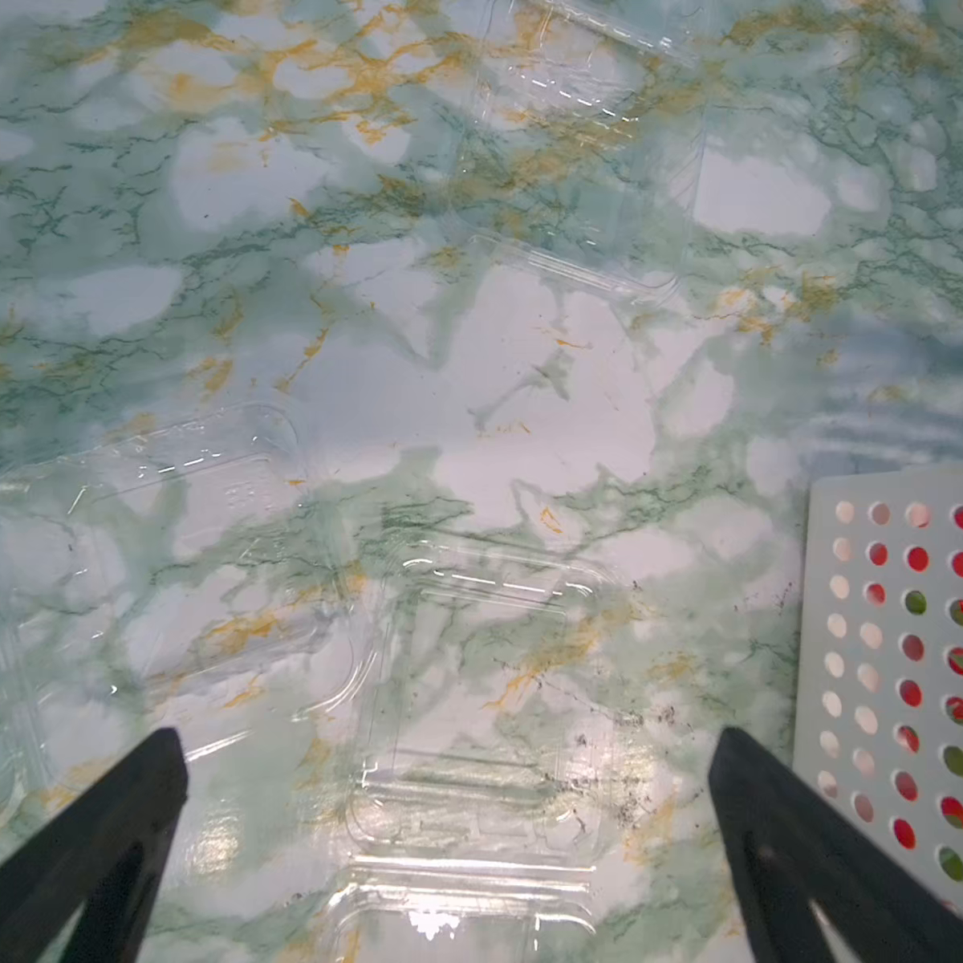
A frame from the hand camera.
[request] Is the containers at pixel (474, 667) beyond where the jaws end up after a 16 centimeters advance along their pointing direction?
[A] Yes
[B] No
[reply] [B]
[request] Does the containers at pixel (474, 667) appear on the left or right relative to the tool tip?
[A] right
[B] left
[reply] [A]
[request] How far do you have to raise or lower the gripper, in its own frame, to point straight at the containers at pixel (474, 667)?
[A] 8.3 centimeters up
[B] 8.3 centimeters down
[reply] [B]
